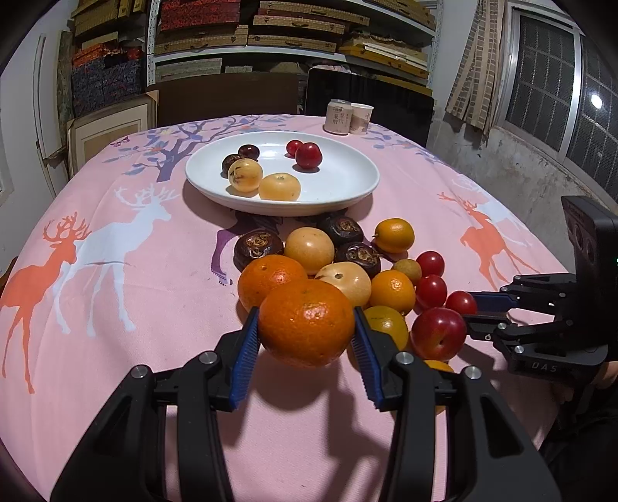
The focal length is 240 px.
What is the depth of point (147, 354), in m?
0.115
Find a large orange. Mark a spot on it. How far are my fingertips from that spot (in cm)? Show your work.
Where the fingertips would meet: pixel (305, 316), depth: about 13.1 cm
Large orange: pixel (306, 323), depth: about 9.3 cm
Ahead = object depth - fingertip depth = 9.3 - 13.1 = -3.8 cm
Right of the fingertips: about 0.1 cm
Down from the fingertips: about -0.7 cm
Straight-line distance = sqrt(ahead^2 + right^2 + down^2) = sqrt((-3.8)^2 + 0.1^2 + (-0.7)^2) = 3.9 cm
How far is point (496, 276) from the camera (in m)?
0.220
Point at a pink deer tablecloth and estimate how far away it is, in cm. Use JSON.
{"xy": [116, 290], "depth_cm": 14.2}
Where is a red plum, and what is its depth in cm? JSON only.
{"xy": [438, 334], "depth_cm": 13.0}
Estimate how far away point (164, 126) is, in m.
1.027
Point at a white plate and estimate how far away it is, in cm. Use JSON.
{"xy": [348, 185], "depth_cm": 30.9}
